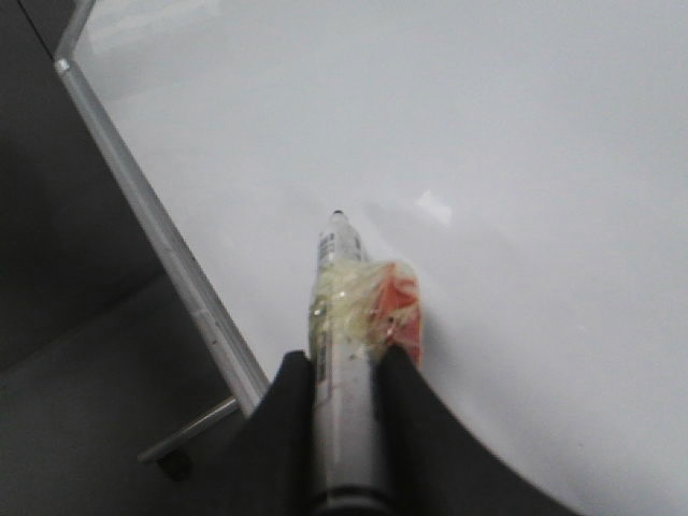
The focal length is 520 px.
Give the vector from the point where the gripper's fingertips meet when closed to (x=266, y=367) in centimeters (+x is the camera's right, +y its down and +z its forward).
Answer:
(-3.8, 2.3, 12.2)

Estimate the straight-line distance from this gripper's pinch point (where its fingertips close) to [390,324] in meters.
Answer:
0.017

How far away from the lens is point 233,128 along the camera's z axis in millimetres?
272

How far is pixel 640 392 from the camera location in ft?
0.488

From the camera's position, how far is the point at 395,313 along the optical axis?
12.1 centimetres

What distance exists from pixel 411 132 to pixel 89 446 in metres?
1.172

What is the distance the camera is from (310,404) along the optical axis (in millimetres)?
95

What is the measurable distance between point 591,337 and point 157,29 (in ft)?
1.009

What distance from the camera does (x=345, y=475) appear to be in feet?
0.270

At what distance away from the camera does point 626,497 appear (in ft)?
0.486

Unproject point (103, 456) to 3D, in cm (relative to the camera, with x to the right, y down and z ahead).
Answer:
(-50.6, 43.4, 109.9)

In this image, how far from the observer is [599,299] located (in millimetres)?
158

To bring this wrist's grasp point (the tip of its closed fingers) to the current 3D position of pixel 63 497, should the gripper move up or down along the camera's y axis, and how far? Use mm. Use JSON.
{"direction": "down", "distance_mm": 471}

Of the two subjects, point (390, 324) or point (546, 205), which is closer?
point (390, 324)

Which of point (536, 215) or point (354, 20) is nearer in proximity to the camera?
point (536, 215)

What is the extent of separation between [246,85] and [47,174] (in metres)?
0.925

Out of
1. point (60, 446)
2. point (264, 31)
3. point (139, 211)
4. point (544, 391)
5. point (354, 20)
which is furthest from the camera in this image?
point (60, 446)

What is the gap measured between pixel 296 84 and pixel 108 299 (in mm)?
1240

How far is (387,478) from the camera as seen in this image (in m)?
0.082

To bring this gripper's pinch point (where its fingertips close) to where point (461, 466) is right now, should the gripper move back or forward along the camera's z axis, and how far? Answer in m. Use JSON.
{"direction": "back", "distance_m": 0.046}

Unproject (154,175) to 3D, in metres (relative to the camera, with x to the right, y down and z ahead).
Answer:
(-0.117, -0.043, 0.318)

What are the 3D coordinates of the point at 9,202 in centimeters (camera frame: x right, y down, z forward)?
(-65.0, -8.4, 101.7)

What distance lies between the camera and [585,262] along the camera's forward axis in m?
0.161

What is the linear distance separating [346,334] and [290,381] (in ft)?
0.059

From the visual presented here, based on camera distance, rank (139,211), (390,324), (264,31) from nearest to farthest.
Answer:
(390,324) → (264,31) → (139,211)

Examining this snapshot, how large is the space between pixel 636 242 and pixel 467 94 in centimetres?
7.8

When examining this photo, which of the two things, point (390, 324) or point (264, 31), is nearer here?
point (390, 324)
